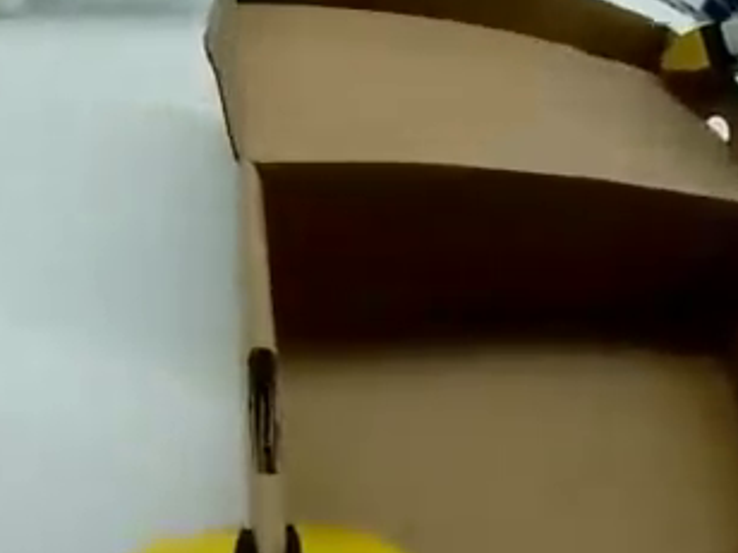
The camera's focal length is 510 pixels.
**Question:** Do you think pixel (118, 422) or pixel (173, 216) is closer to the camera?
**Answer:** pixel (118, 422)

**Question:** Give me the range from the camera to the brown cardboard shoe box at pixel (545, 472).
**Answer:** 7.7 inches

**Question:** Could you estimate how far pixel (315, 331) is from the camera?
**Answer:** 8.3 inches

